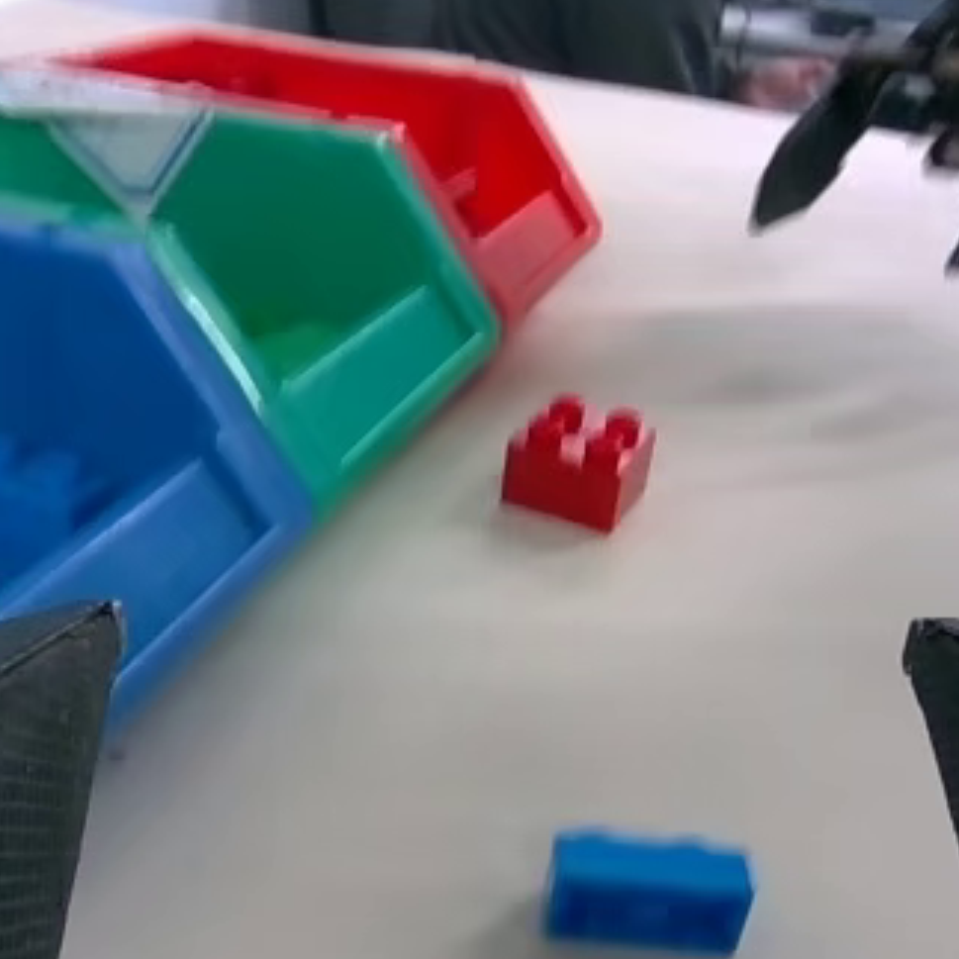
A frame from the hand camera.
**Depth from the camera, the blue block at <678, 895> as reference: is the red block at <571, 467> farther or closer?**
farther

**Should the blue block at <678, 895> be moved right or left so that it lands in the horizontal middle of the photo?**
left

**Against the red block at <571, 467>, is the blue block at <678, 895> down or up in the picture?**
down

